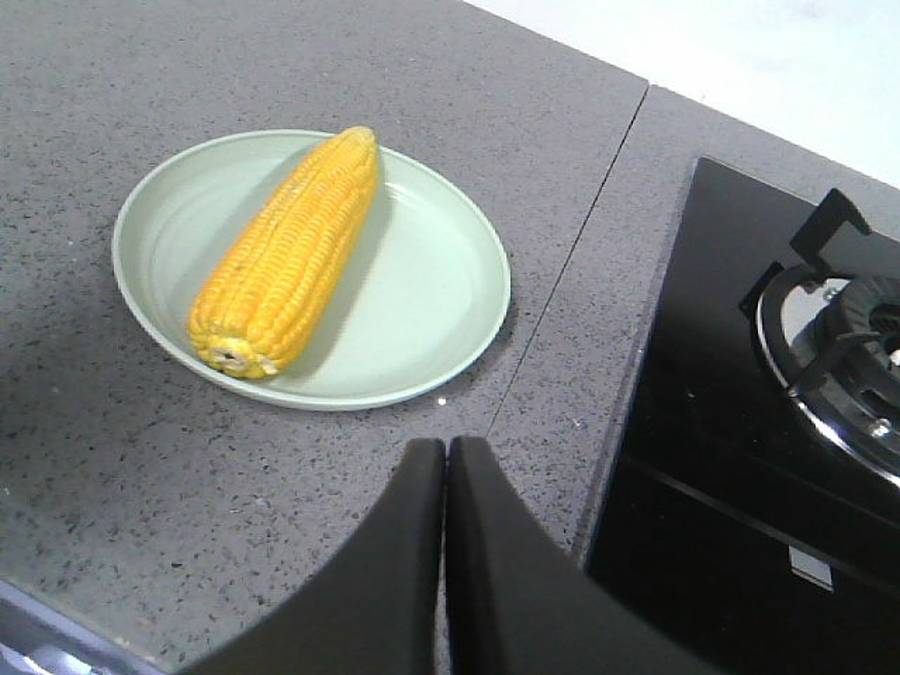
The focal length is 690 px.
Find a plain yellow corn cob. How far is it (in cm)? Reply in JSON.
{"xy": [258, 308], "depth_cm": 29.6}
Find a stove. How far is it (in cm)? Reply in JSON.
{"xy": [748, 530], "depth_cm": 32.0}
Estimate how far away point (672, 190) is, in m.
0.51
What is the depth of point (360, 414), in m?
0.31
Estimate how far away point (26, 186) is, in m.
0.35
